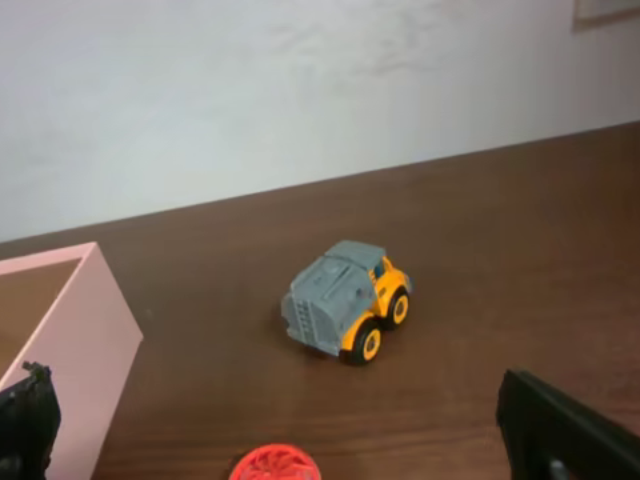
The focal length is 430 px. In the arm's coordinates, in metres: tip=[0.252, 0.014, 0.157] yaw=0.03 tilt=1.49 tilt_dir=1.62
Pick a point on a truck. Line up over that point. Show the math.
Truck: at (346, 300)
Going straight down, the gripper lands: below the picture
Offset right in the picture ≈ 0.028 m
Offset up in the picture ≈ 0.162 m
Picture right, in the arm's axes = (cos(yaw), sin(yaw)) = (cos(0.03), sin(0.03)) = (1.000, 0.030)
Picture up, in the arm's axes = (-sin(yaw), cos(yaw)) = (-0.030, 1.000)
Move = offset right × picture right + offset up × picture up = 0.028 × (1.000, 0.030) + 0.162 × (-0.030, 1.000) = (0.023, 0.163) m
Goal = tip + move = (0.252, 0.014) + (0.023, 0.163) = (0.275, 0.177) m
Distance to move = √(0.023² + 0.163²) = 0.165 m
Lined up before the move (within 0.02 m)? 0.165 ≥ 0.02, so no
